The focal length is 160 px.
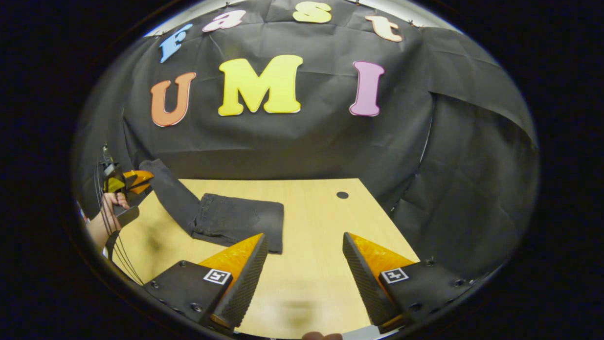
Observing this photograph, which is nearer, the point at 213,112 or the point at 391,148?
the point at 213,112

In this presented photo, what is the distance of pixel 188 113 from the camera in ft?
1.793

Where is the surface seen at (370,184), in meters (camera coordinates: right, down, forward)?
(0.383, 0.089, 0.814)

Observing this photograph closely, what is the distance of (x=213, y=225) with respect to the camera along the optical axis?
1.290 ft

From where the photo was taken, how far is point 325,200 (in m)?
0.613

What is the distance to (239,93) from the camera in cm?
53.8

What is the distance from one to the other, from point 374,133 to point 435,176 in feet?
1.534

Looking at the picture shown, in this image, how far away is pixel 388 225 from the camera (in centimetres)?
45.9

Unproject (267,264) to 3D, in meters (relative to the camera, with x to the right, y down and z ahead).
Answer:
(-0.091, 0.279, 0.331)

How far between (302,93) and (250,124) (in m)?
0.260

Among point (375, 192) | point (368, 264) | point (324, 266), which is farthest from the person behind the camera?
point (375, 192)

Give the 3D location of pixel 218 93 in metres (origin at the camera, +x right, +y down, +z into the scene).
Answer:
(-0.360, -0.376, 0.526)

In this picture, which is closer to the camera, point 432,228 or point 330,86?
point 330,86

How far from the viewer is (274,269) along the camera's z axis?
12.57 inches

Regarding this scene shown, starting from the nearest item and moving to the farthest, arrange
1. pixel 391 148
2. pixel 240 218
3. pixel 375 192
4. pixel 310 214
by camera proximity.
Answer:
pixel 240 218
pixel 310 214
pixel 391 148
pixel 375 192

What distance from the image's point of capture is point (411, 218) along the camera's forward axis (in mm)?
805

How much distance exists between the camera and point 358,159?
0.745 meters

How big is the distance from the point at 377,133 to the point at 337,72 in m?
0.371

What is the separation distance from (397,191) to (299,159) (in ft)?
2.145

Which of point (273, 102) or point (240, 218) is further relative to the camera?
point (273, 102)

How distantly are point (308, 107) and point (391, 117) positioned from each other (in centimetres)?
41.4

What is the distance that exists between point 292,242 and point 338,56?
0.825m

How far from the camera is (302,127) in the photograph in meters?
0.624
